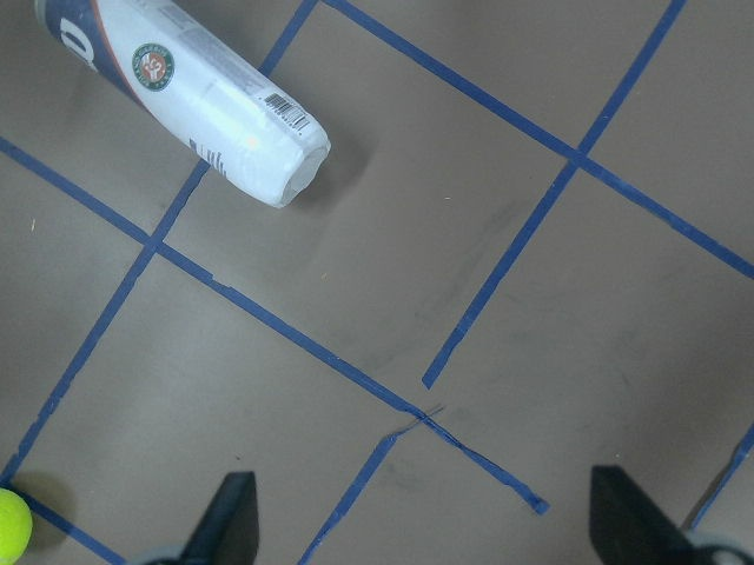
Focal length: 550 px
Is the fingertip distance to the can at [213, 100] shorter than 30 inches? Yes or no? Yes.
